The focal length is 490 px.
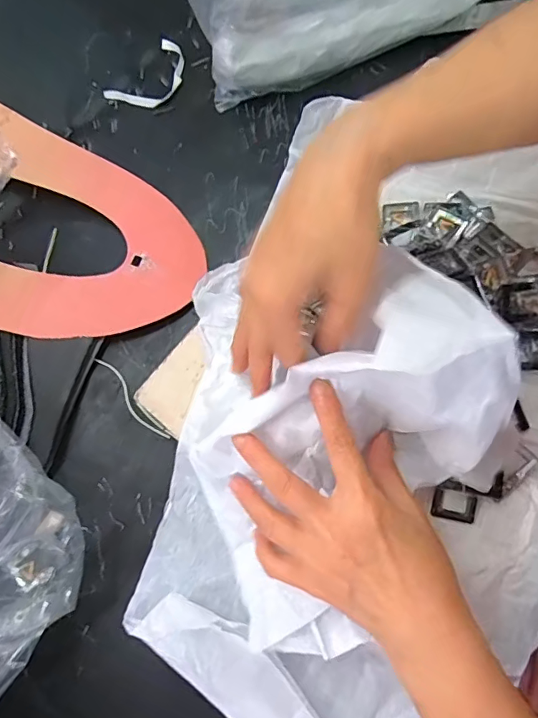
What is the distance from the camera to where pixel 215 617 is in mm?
340

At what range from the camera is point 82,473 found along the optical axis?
1.303ft

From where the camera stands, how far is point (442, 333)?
25.0 centimetres

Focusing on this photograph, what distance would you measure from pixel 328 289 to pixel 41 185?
323mm

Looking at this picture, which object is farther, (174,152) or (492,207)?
(174,152)

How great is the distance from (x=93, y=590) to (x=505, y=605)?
292 mm

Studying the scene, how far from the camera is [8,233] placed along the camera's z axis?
1.503 ft

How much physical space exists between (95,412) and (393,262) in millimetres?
269

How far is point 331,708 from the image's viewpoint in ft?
1.088

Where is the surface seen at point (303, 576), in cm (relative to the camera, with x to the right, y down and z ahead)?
(2.1, 13.5, 30.6)

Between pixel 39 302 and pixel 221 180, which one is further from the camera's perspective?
pixel 221 180

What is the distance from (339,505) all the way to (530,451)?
6.03 inches

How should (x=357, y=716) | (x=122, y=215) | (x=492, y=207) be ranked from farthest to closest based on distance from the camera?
(x=122, y=215) > (x=492, y=207) > (x=357, y=716)

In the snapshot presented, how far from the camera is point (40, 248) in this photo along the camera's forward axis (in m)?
0.454

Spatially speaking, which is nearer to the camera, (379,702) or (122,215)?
(379,702)

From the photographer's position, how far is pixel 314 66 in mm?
453

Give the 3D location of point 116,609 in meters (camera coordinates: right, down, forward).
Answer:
(-0.115, 0.189, 0.370)

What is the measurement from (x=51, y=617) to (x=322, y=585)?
0.198 meters

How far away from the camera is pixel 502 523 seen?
1.105 ft

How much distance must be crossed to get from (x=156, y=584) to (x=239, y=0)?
0.474m

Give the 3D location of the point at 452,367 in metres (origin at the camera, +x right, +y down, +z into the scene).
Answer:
(0.093, 0.004, 0.250)

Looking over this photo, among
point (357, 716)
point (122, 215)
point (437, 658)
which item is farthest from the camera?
point (122, 215)

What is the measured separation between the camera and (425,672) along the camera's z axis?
10.40 inches
